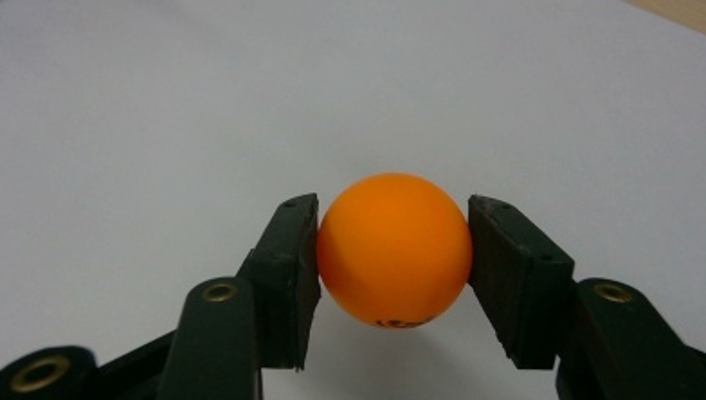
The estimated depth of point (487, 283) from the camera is 8.7cm.
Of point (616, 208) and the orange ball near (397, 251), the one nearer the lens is the orange ball near (397, 251).
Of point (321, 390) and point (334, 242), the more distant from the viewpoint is point (321, 390).
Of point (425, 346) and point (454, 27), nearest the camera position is point (425, 346).
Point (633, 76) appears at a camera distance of 20.3cm.
